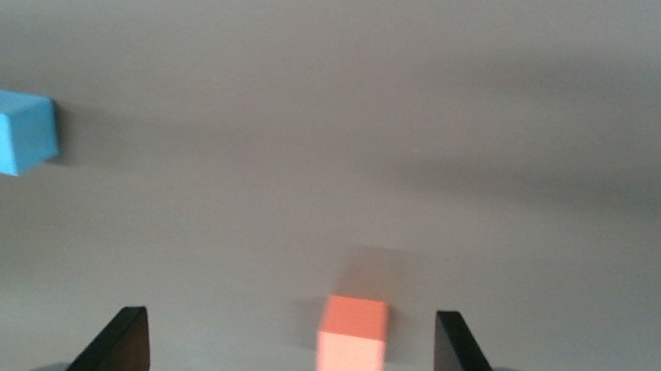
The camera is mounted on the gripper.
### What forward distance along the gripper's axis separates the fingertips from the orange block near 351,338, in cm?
approximately 29 centimeters

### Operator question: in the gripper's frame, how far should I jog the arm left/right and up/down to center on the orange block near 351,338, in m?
0.04 meters to the right and 0.16 meters down

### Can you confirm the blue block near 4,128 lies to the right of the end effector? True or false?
false

